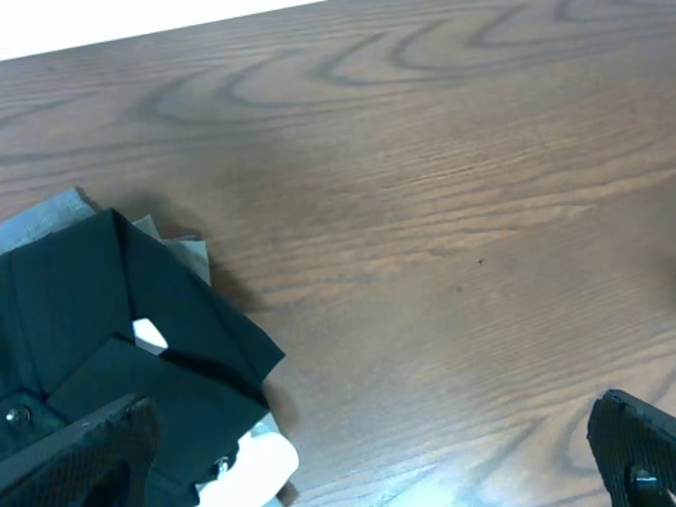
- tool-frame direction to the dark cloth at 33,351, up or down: down
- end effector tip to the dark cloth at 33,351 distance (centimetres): 27.2
